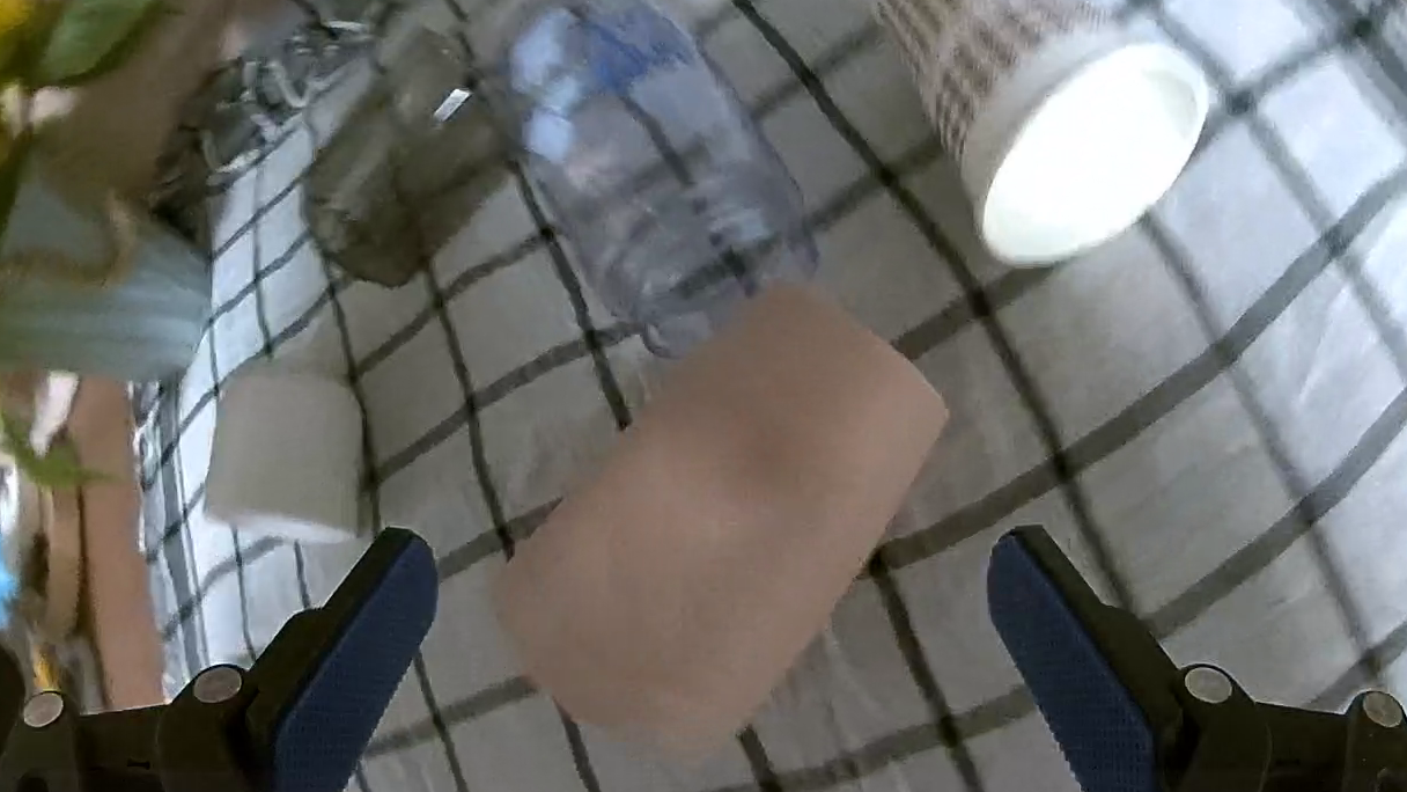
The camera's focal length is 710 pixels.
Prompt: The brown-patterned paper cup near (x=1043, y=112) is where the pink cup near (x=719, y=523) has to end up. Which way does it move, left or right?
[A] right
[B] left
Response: [A] right

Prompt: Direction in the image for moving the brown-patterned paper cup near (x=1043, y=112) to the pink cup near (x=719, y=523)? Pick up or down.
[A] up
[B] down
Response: [B] down

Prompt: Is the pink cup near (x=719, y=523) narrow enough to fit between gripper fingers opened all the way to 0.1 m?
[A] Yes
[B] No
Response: [A] Yes

